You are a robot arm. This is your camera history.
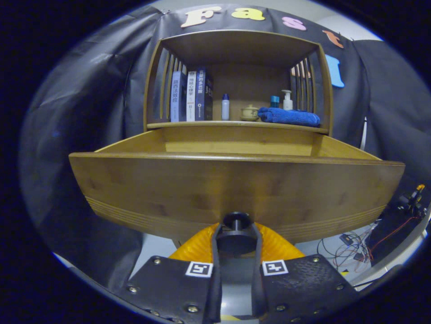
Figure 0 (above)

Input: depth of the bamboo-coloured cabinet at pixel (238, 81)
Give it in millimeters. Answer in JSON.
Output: {"result_mm": 624}
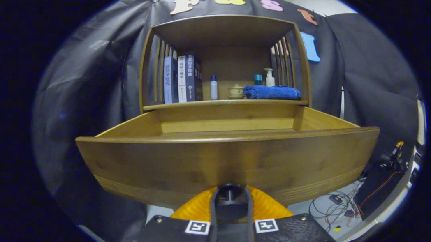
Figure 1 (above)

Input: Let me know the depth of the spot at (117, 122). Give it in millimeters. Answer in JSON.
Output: {"result_mm": 607}
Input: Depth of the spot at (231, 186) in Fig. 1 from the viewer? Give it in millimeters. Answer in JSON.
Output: {"result_mm": 125}
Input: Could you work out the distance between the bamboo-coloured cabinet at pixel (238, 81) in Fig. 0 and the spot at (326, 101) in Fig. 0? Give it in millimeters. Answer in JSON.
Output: {"result_mm": 453}
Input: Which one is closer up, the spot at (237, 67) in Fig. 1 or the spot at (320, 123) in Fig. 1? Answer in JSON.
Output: {"result": "spot at (320, 123) in Fig. 1"}
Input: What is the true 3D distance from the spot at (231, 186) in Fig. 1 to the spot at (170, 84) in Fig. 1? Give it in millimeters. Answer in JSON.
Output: {"result_mm": 532}
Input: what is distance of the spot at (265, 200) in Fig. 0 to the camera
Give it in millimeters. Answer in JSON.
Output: {"result_mm": 130}
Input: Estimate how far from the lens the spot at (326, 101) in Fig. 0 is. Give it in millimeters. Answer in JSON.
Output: {"result_mm": 315}
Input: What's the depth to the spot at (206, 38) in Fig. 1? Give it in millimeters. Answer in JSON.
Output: {"result_mm": 547}
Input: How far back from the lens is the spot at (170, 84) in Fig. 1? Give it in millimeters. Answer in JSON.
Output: {"result_mm": 540}
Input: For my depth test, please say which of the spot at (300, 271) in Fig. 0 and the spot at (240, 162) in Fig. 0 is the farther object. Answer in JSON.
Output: {"result": "spot at (240, 162) in Fig. 0"}
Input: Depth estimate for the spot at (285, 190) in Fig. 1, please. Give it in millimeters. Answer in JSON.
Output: {"result_mm": 131}
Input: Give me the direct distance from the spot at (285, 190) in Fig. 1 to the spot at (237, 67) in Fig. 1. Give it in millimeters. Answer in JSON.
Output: {"result_mm": 714}
